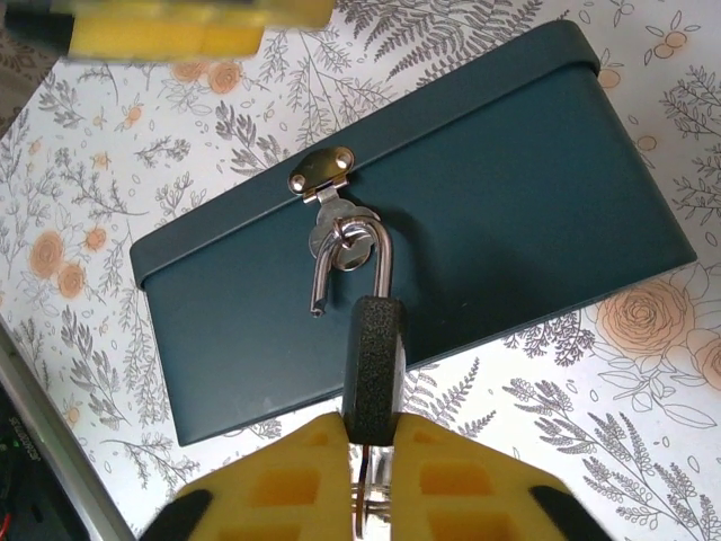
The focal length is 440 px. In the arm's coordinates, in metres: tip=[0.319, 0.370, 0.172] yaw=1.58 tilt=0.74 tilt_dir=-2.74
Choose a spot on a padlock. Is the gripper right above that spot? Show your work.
Padlock: pixel (376, 346)
Going straight down, the gripper lands at: (462, 397)
Error right in the picture ≈ 0.004 m
Error up in the picture ≈ 0.019 m
Picture right, in the arm's axes = (cos(yaw), sin(yaw)) = (cos(1.58), sin(1.58)) = (-0.009, 1.000)
Picture up, in the arm's axes = (-sin(yaw), cos(yaw)) = (-1.000, -0.009)
Move = error right × picture right + error up × picture up = 0.004 × (-0.009, 1.000) + 0.019 × (-1.000, -0.009) = (-0.019, 0.004) m
Target = tip + move = (0.319, 0.370) + (-0.019, 0.004) = (0.300, 0.374) m
Length of the move = √((-0.019)² + 0.004²) = 0.019 m
Lined up (within 0.02 m)? 0.019 < 0.02, so yes
